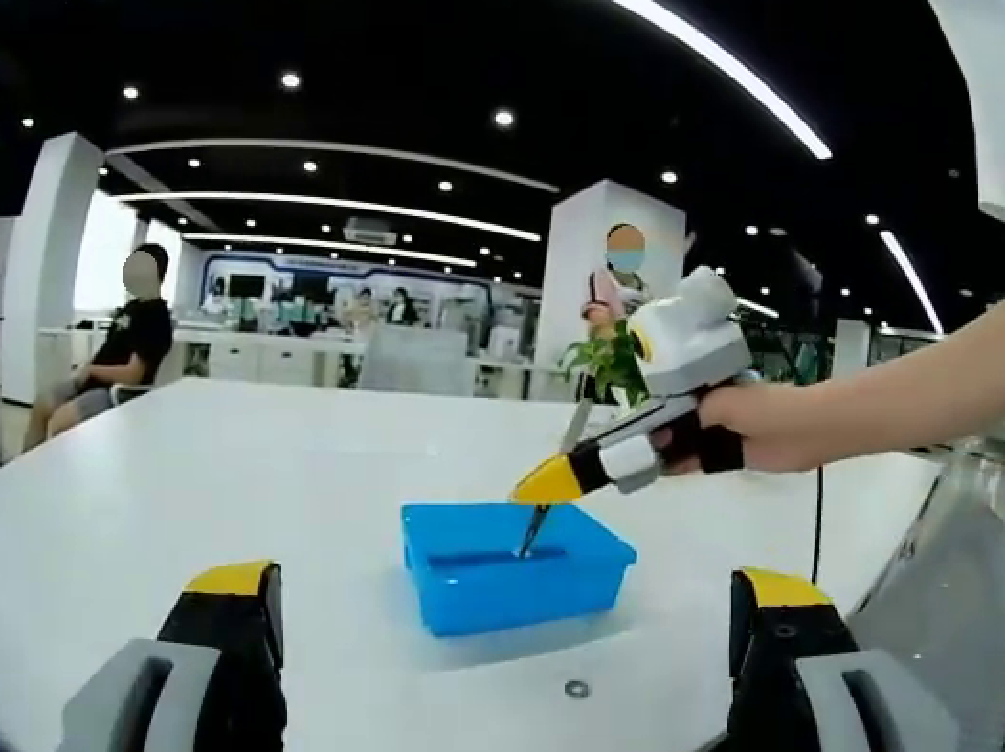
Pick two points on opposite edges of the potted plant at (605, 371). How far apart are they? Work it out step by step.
Physical span ~ 16.4 cm
Opposite edges: (589, 337), (621, 403)
Apparent span = sqrt((621 - 589)**2 + (403 - 337)**2) = 73 px
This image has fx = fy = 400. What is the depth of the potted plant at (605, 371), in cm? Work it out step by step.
Distance = focal length * physical span / apparent span = 400 * 16.4 / 73 = 89.9 cm
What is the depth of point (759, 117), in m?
1.91
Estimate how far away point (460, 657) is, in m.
0.22
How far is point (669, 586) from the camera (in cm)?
32.3
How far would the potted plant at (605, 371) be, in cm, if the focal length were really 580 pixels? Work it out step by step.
Distance = focal length * physical span / apparent span = 580 * 16.4 / 73 = 130.3 cm
